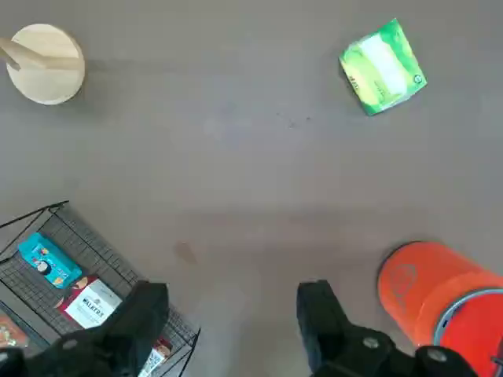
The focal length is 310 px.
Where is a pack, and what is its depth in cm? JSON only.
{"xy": [382, 67], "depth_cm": 52.4}
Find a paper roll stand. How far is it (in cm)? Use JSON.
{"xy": [44, 54], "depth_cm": 58.9}
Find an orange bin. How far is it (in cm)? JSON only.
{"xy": [428, 286], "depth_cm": 48.4}
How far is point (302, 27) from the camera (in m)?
0.579
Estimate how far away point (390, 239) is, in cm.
62.7
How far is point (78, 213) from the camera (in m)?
0.639
